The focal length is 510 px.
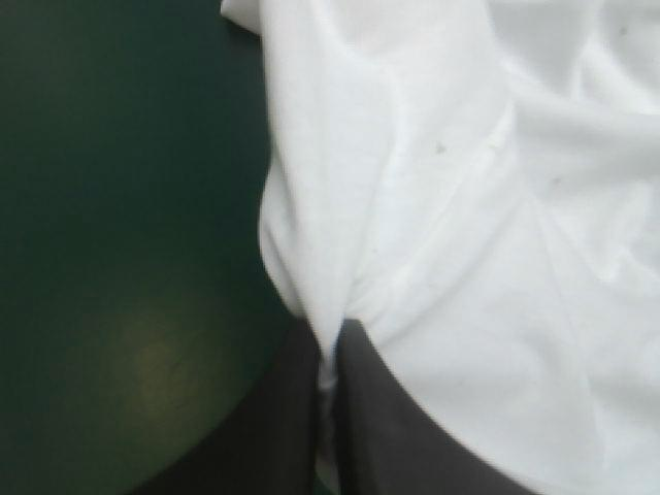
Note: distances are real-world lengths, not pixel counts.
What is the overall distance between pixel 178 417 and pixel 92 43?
0.170 meters

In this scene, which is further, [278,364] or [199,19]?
[199,19]

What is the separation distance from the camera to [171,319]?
232 mm

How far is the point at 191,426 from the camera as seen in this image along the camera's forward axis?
0.760 feet

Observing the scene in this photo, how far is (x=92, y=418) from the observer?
23.2 centimetres

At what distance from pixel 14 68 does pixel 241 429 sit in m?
0.218

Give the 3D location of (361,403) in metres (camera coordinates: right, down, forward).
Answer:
(0.006, 0.029, 0.081)

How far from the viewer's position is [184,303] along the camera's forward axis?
0.232 metres

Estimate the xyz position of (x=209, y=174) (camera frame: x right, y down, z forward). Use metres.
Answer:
(-0.052, -0.021, 0.227)

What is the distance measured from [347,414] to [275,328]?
14.9cm

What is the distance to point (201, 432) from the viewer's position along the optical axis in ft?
0.759

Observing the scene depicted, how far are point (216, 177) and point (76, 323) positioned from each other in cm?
9.1

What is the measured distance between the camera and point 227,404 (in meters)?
0.231

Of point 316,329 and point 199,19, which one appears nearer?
point 316,329

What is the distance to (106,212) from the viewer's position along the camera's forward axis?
0.751ft

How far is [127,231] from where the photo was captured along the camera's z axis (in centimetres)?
22.9

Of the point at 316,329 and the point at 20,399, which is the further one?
the point at 20,399

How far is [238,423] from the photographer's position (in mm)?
75

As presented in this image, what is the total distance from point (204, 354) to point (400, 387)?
0.165 meters

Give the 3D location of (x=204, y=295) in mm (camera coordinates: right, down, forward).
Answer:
(-55, 33, 231)

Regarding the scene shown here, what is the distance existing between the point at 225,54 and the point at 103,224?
9.3 centimetres
